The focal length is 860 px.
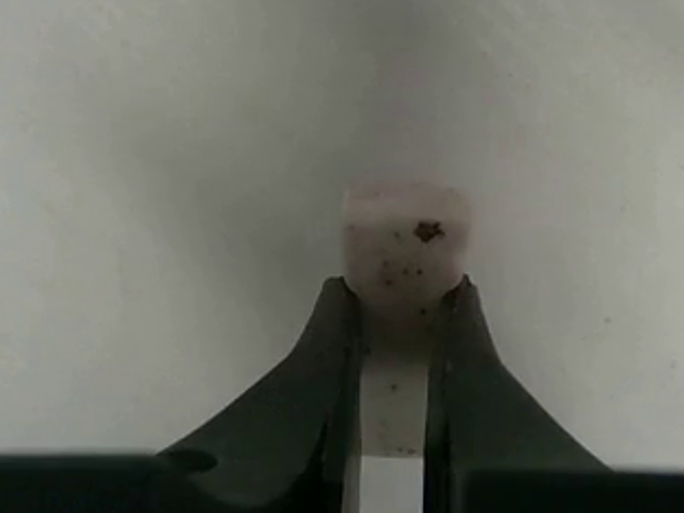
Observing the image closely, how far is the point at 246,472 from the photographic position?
0.072 m

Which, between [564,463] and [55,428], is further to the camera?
[55,428]

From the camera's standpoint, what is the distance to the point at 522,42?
0.473 ft

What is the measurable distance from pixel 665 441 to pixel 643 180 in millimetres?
68

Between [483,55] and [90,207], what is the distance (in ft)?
0.277

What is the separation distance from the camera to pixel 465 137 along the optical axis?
0.156 meters

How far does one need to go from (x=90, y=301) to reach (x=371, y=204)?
7.9cm

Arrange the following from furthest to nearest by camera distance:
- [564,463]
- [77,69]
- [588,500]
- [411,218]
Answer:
[77,69] > [411,218] > [564,463] > [588,500]

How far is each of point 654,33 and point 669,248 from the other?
4.4cm

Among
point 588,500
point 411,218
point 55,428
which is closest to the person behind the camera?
point 588,500

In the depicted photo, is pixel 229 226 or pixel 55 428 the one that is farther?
pixel 55 428

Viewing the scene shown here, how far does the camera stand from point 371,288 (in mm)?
145

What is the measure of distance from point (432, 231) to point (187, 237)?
59 mm

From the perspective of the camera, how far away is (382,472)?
0.680ft

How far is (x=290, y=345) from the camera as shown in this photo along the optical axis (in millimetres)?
190

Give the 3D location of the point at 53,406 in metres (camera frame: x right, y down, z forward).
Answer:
(-0.067, 0.035, 0.212)

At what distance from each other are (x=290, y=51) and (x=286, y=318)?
60 millimetres

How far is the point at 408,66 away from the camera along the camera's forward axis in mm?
150

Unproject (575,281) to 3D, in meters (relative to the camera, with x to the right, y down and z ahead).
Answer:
(0.047, 0.005, 0.170)

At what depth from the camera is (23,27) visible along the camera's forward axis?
158 mm

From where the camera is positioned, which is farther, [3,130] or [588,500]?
[3,130]

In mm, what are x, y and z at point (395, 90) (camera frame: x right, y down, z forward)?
(10, -30, 153)

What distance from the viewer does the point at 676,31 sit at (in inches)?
5.46
